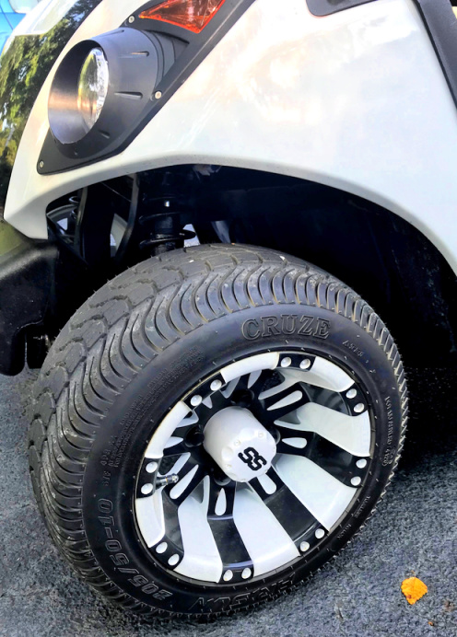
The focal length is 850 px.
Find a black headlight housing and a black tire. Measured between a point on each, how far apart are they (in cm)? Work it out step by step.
Black headlight housing: pixel (122, 91), depth ≈ 75.5 cm
Black tire: pixel (157, 372), depth ≈ 78.0 cm
Difference in the image plane ≈ 25.4 cm
Depth difference = 78.0 - 75.5 = 2.5 cm
Distance = sqrt(difference in the image plane^2 + depth difference^2) = sqrt(25.4^2 + 2.5^2) = 25.5 cm
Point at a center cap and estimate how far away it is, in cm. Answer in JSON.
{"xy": [240, 444], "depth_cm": 87.8}
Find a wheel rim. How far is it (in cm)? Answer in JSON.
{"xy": [253, 467], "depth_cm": 90.0}
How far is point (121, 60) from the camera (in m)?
0.753
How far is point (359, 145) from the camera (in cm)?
77.4
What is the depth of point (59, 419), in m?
0.799
